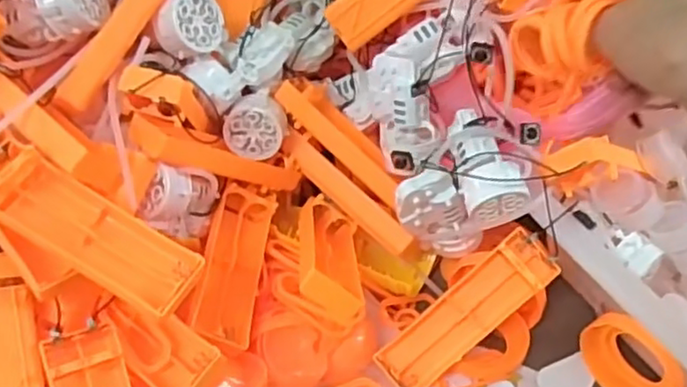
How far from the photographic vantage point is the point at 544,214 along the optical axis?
359mm

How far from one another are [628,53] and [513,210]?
0.362 ft

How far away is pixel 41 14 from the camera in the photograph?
345 mm

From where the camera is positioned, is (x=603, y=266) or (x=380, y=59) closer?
(x=603, y=266)

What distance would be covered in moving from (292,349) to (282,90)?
0.154 m

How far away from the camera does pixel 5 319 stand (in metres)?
0.300

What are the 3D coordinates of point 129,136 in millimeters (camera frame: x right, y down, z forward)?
(-114, -30, 350)

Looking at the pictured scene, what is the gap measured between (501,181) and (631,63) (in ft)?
0.314

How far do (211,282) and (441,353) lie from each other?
0.446 feet

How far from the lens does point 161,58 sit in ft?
1.233

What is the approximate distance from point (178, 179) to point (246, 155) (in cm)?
5.7

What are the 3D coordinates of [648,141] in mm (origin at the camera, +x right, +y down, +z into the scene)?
(180, -31, 381)

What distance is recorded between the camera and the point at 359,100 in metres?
0.420

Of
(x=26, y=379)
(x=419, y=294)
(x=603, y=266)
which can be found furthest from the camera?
(x=419, y=294)

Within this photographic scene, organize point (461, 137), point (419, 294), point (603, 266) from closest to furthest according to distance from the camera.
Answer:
point (603, 266), point (461, 137), point (419, 294)

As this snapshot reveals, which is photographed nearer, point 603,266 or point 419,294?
point 603,266

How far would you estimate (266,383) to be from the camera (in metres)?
0.346

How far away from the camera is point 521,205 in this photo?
363 millimetres

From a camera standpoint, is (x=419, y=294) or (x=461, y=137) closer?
(x=461, y=137)

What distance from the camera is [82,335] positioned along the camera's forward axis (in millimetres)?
313

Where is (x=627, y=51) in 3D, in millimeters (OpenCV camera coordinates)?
(126, -63, 288)

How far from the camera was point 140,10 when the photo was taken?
36.5cm

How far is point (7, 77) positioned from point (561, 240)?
300 mm
